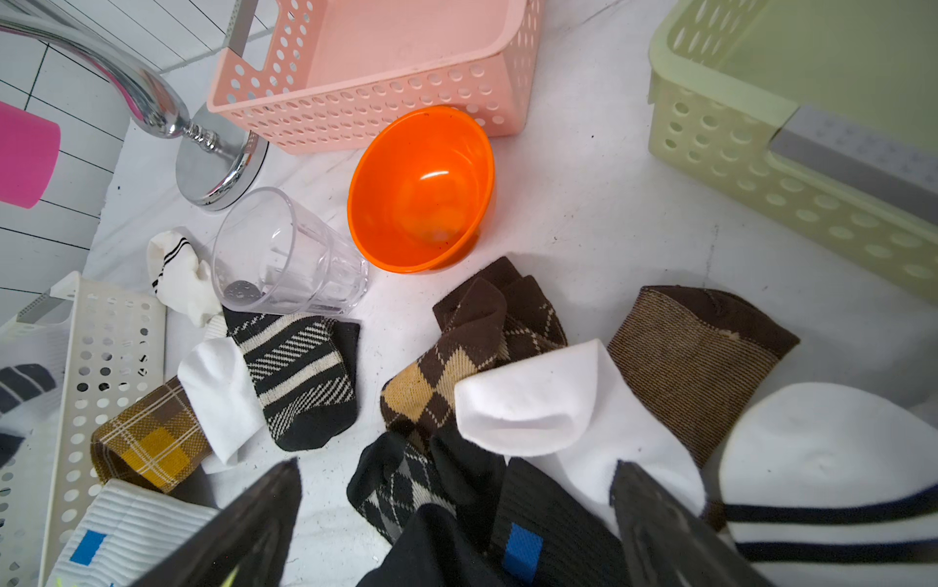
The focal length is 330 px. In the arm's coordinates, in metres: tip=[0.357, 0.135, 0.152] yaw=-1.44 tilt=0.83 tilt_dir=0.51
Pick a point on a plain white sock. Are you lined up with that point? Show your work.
Plain white sock: at (553, 406)
Spot straight below the gripper: (513, 447)
Error right in the image ≈ 0.018 m
Error up in the image ≈ 0.018 m
Image right, in the arm's axes = (cos(yaw), sin(yaw)) = (cos(-1.44), sin(-1.44)) = (0.130, -0.991)
Image up, in the arm's axes = (-sin(yaw), cos(yaw)) = (0.991, 0.130)
Move = error right * image right + error up * image up = 0.018 * (0.130, -0.991) + 0.018 * (0.991, 0.130) = (0.020, -0.015) m
Goal = tip + move = (0.357, 0.135) + (0.020, -0.015) = (0.377, 0.120) m
Length of the move = sqrt(0.020^2 + (-0.015)^2) = 0.025 m
Lined up (within 0.02 m)? 0.025 >= 0.02, so no
